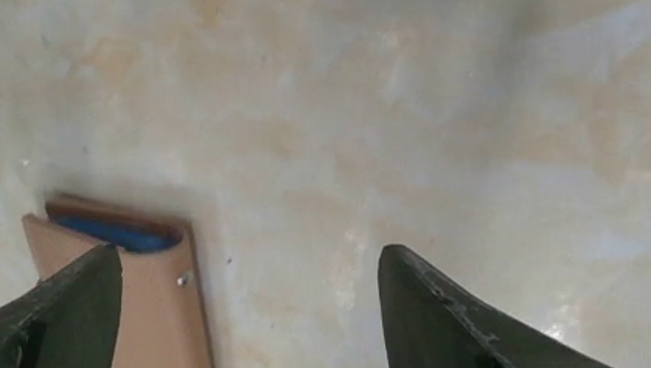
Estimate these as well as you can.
> How far is point (81, 272) from me, looking through this camera?
4.6 inches
> What's the camera's distance to point (327, 168)?
8.9 inches
> What's the camera depth reading for point (602, 300)?
8.7 inches
> Of point (566, 184) and point (294, 187), which is a longer way from the camera?
Point (294, 187)
> How far is point (564, 163) from me, looking through this camera?
7.9 inches
